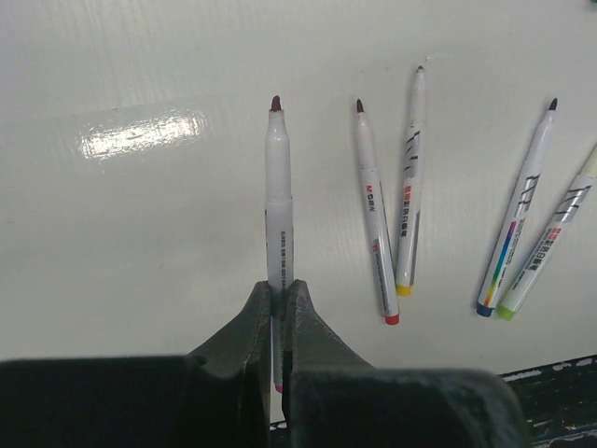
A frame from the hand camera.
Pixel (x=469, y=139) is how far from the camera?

Approximately 20.6 centimetres.

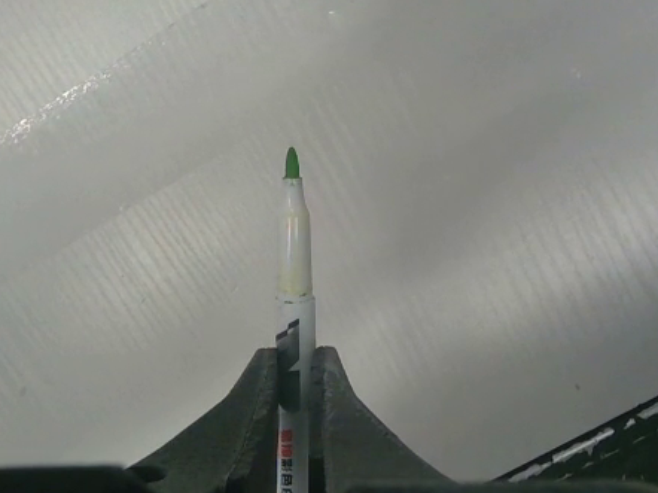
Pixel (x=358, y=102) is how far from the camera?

Approximately 21.0 centimetres.

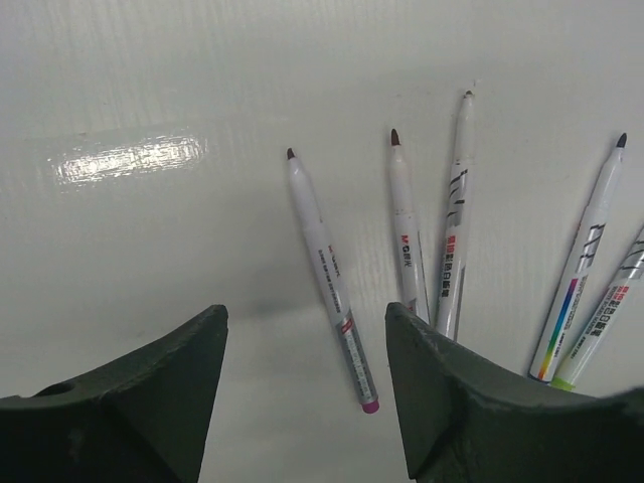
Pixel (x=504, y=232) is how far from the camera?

Approximately 18.9 centimetres.

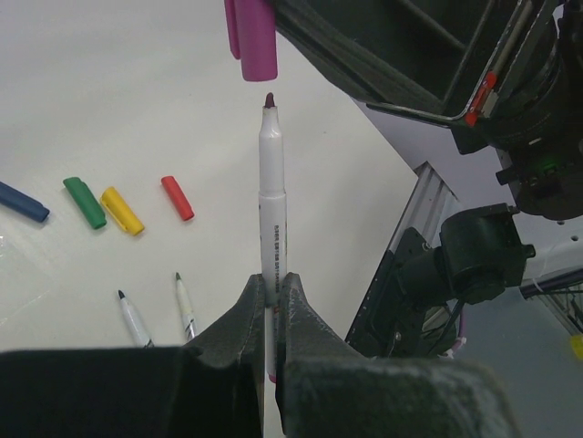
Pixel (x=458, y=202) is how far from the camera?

Approximately 67.5 centimetres.

